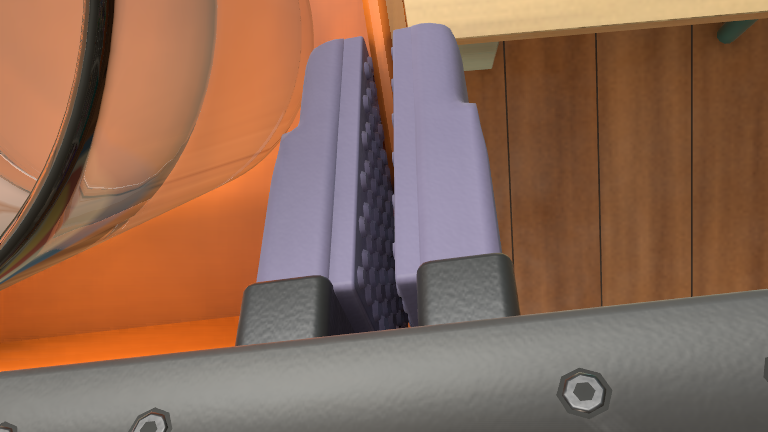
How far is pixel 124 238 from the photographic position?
0.163 meters

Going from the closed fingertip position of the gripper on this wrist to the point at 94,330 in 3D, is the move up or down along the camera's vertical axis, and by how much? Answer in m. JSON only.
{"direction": "down", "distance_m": 0.049}

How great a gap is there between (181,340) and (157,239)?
0.028 meters

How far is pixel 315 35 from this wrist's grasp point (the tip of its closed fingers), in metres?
0.032

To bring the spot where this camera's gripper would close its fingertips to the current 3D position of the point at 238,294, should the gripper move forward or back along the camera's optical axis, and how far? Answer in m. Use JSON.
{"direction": "forward", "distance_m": 0.031}

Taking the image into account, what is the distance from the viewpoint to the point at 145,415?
2.73 inches

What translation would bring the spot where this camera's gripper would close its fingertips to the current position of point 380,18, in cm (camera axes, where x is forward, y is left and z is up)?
(-1.5, 0.4, 1.4)

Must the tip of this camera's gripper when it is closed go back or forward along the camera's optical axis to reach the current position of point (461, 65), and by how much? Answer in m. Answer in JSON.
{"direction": "back", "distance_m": 0.020}

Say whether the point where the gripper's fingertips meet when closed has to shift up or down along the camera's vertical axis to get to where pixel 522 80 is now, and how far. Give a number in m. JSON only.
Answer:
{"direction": "up", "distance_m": 0.186}

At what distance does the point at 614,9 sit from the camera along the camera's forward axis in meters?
0.281

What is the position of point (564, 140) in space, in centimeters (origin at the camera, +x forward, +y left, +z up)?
(102.8, -27.7, 11.6)

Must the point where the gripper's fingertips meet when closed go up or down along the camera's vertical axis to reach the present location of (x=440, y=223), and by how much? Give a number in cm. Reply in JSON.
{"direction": "down", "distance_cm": 2.1}

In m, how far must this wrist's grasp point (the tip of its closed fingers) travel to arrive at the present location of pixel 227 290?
0.064

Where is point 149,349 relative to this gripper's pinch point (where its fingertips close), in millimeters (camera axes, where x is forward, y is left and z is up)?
(15, 54, -49)

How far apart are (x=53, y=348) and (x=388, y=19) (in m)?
0.111

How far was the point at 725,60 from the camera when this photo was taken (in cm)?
97.6

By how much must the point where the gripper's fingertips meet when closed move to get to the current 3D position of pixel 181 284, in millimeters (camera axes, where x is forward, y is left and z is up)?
(33, 52, -37)

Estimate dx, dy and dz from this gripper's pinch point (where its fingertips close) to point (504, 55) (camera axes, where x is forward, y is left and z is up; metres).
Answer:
(0.890, -0.181, 0.224)

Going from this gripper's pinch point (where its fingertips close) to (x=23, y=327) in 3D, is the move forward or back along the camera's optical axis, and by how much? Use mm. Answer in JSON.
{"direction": "forward", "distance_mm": 41}
